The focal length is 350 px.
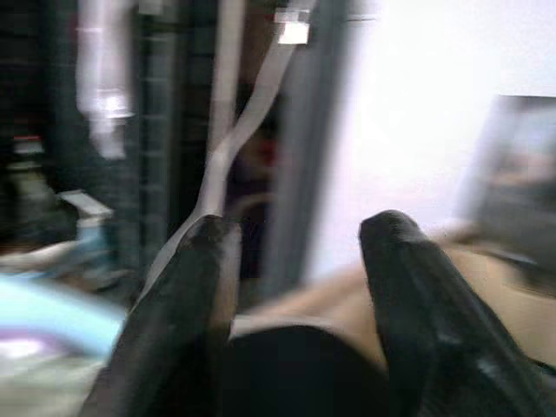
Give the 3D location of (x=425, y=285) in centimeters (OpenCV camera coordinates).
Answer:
(2.7, 1.5, 6.4)

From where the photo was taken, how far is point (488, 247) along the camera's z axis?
33.3 cm

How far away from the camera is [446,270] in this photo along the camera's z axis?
66mm

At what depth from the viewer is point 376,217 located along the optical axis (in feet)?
0.302

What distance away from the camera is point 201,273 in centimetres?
6.6

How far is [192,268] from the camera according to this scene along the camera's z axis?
6.7 cm

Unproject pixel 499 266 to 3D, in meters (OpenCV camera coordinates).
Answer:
(0.197, 0.058, 0.313)

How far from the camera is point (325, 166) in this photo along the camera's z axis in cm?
71.2

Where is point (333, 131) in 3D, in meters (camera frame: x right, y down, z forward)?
(0.107, -0.134, 0.681)

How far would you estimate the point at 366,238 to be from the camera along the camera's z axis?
0.299ft

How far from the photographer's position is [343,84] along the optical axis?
2.111 feet

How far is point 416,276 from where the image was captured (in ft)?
0.216
